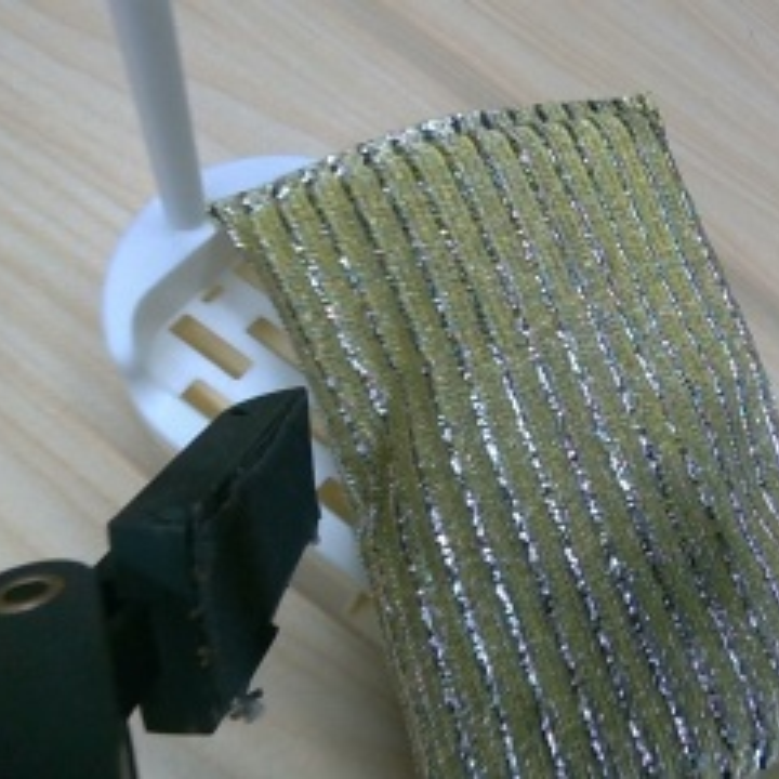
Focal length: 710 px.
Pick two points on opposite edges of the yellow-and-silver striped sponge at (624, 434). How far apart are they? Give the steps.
Actual span ~ 7.9 cm
Endpoints: (360, 535), (767, 381)
Span in pixels = sqrt((767 - 360)**2 + (535 - 381)**2) = 435 px
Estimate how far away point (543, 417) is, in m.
0.12
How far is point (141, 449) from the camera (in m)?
0.14
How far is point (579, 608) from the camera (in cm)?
10.8
